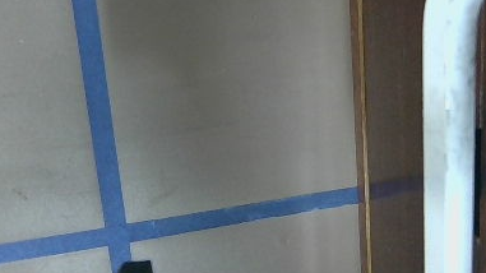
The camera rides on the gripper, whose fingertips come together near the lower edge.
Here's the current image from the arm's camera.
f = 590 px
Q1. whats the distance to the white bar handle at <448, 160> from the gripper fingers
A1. roughly 48 millimetres

